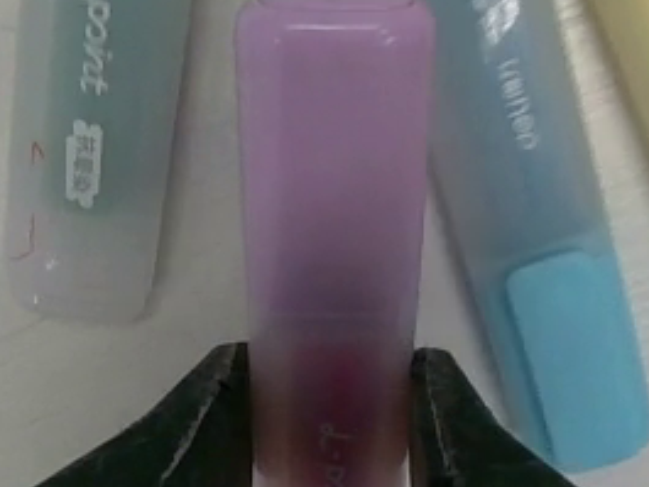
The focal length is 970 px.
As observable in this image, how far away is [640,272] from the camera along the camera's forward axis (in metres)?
0.163

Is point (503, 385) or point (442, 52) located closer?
point (442, 52)

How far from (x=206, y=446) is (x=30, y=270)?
60 millimetres

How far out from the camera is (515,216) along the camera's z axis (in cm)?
14.5

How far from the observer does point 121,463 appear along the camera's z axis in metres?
0.098

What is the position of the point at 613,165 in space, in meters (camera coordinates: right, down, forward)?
(0.047, -0.013, 0.156)

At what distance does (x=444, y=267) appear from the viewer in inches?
6.42

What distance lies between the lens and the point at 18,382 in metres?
0.174

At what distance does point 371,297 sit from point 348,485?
0.030 m

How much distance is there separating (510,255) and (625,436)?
0.039 metres

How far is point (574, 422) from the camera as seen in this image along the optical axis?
6.19 inches

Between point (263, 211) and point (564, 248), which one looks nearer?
point (263, 211)

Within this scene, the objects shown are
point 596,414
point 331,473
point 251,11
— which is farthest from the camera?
point 596,414

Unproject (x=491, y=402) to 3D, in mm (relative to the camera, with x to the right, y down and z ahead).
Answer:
(30, 29, 173)

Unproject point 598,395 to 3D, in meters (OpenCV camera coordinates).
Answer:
(0.045, 0.025, 0.155)

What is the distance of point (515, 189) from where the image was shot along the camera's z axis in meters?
0.144

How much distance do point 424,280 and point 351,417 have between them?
1.58 inches

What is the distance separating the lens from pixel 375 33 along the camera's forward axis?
0.108 meters

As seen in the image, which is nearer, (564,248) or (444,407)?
(444,407)

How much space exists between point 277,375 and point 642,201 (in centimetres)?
7.0

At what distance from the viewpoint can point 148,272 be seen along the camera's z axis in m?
0.157

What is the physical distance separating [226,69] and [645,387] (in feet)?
0.284

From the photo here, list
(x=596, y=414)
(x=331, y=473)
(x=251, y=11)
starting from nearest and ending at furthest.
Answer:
1. (x=251, y=11)
2. (x=331, y=473)
3. (x=596, y=414)
